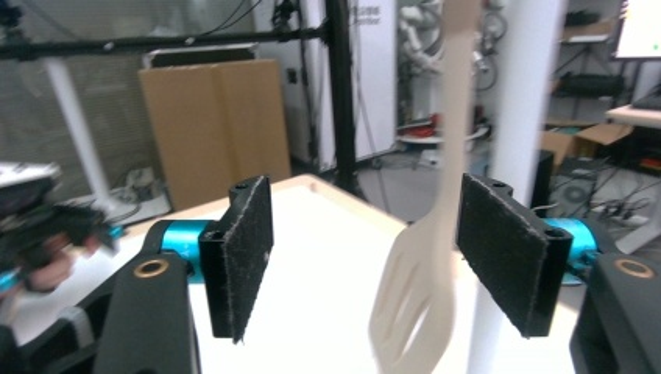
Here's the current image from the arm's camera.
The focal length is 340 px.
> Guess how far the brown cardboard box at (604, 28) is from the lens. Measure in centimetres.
Roughly 223.9 centimeters from the viewpoint.
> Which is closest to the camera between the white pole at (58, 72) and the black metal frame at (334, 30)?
Should be the black metal frame.
